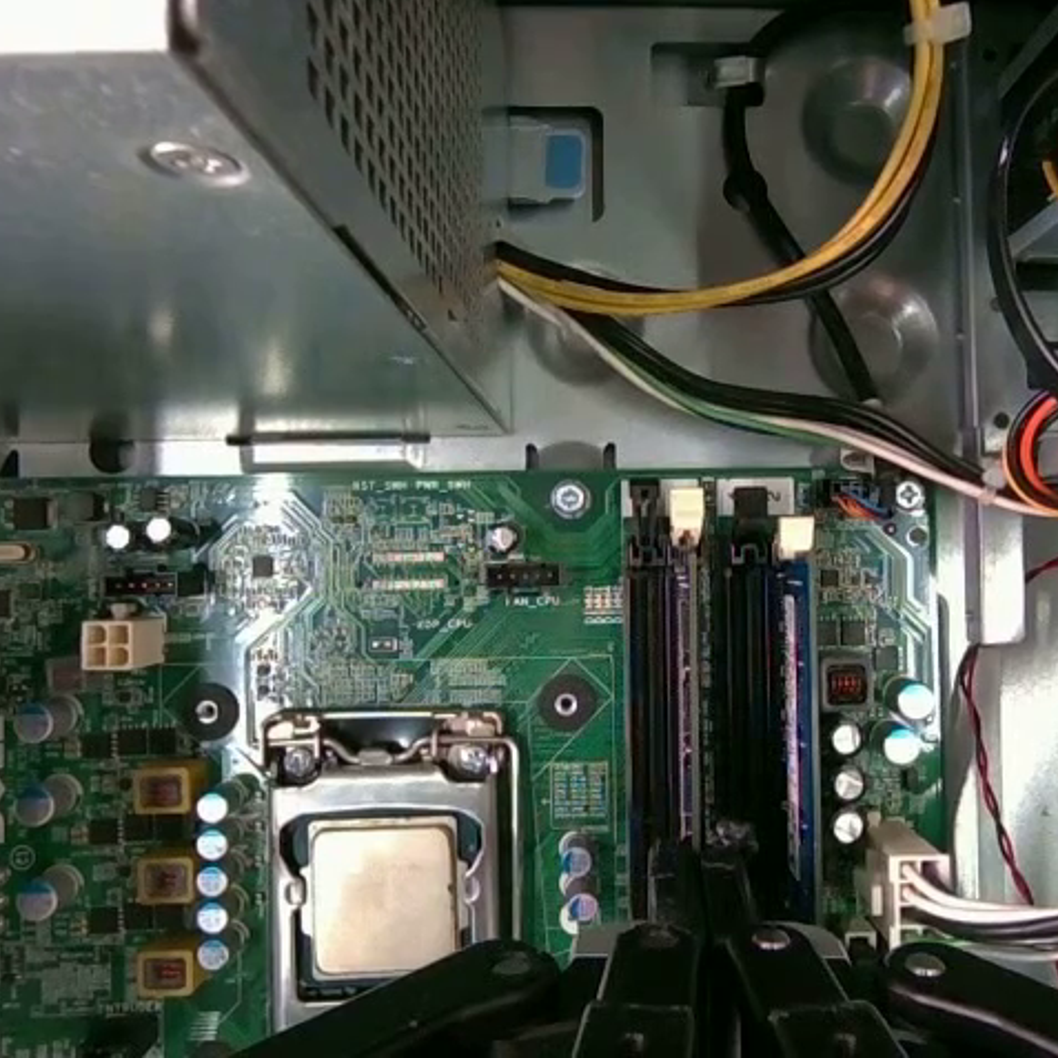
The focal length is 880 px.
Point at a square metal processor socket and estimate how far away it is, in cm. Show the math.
Pixel: (380, 908)
Edges: (308, 899), (455, 895)
Size in pixels = sqrt((455 - 308)**2 + (899 - 895)**2) = 147 px
True size ~ 3.0 cm
Depth = focal length * true size / size in pixels = 880 * 3.0 / 147 = 18.0 cm
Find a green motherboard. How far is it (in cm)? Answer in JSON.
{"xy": [236, 704], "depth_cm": 18.3}
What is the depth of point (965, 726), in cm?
19.9
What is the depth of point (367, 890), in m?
0.178
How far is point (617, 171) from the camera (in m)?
0.200
